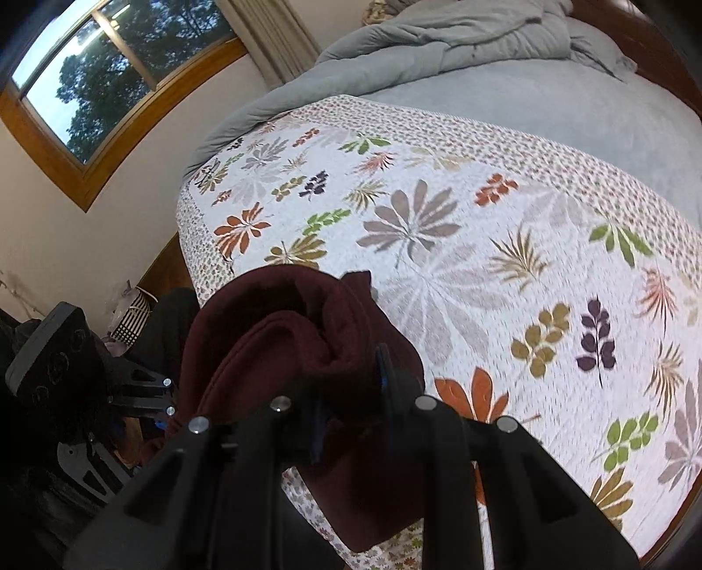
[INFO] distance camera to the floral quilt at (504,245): 33.6 cm
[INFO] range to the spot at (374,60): 71.9 cm
